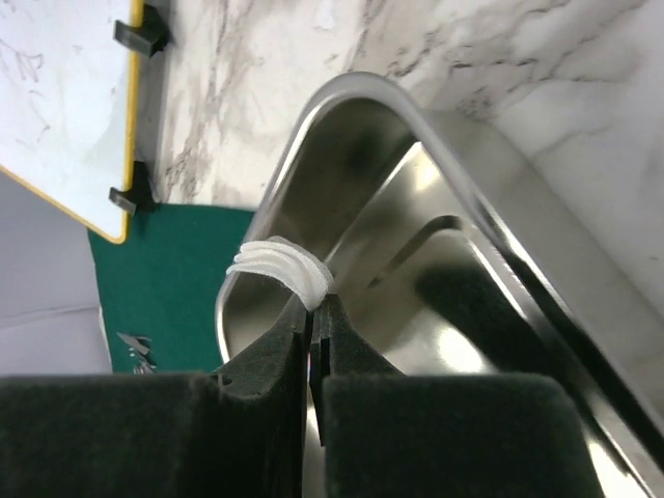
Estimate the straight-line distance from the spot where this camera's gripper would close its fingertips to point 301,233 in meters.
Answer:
0.029

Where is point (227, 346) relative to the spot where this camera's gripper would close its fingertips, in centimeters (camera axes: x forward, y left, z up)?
(4.5, 4.4, -2.7)

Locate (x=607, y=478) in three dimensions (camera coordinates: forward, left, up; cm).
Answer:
(10.7, -7.2, -6.0)

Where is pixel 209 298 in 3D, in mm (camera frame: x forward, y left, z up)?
(319, 98, -37)

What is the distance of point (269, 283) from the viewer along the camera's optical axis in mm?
191

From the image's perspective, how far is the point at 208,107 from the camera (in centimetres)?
27.4

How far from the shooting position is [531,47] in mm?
108

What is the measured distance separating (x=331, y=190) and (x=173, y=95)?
0.239 metres

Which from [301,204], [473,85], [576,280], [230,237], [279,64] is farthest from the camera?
[230,237]

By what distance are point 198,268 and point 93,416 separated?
0.308 m

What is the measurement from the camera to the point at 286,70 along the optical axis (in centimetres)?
19.7

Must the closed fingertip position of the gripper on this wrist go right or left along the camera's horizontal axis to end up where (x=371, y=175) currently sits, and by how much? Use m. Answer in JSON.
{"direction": "right", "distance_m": 0.021}

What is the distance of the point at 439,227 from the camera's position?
5.45 inches

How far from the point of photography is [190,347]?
37.5 cm

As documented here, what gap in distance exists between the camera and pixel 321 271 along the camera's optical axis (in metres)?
0.140

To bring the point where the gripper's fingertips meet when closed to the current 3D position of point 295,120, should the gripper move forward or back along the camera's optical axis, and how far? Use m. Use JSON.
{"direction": "forward", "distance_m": 0.049}

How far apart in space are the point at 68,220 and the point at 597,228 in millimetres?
779

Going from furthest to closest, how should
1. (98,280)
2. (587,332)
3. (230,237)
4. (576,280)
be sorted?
(98,280) → (230,237) → (576,280) → (587,332)

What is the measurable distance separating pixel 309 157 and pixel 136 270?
0.429 metres

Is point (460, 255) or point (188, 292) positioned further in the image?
point (188, 292)

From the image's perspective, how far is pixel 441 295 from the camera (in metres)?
0.142

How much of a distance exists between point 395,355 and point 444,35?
11.7 centimetres

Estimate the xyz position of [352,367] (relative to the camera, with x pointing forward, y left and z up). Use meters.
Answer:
(0.081, -0.004, -0.023)

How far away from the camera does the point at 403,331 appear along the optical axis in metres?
0.160

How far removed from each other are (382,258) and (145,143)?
336 mm

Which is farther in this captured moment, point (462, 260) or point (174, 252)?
point (174, 252)

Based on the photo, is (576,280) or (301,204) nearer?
(576,280)
